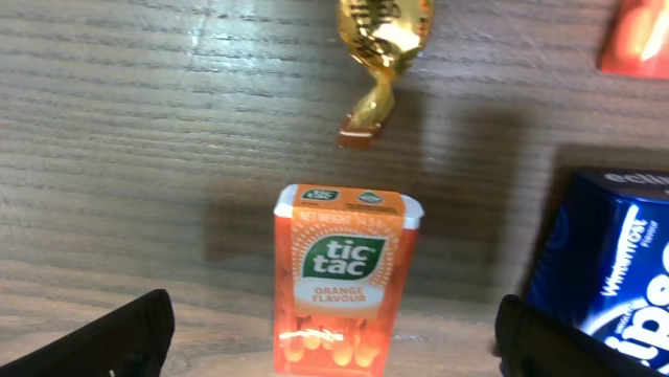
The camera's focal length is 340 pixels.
Tell me whether the hand should shift up or down, as the wrist camera sees it, to point at the blue pack near (x=612, y=262).
A. up
B. down
Answer: A
How far must the end effector move forward until its tips are level with the gold-wrapped candy near (x=382, y=31)?
Answer: 0.011 m
The orange candy box near (x=346, y=279) is how far from the camera?
A. 0.059 m
B. 0.136 m
C. 0.090 m
D. 0.039 m
Answer: C
Left or right of the claw is the gold-wrapped candy near (x=382, y=31)?
A. right
B. left
Answer: A
What's the planar correction from the current tool axis to the orange candy box near (x=346, y=279)?
Answer: right by 0.005 m, then up by 0.014 m
Would lining up on the blue pack near (x=612, y=262) mean heading right?
A. Yes
B. No
Answer: A
in gripper frame, up/down to the gold-wrapped candy near (x=382, y=31)?
A. up by 0.073 m
B. down by 0.073 m
Answer: A
